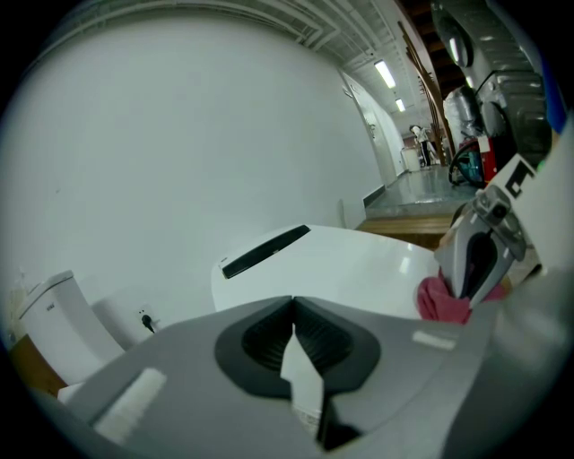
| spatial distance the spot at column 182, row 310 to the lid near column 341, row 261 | 59.6 cm |
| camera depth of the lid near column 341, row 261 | 26.9 cm |
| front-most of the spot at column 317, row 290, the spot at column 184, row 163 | the spot at column 317, row 290 |
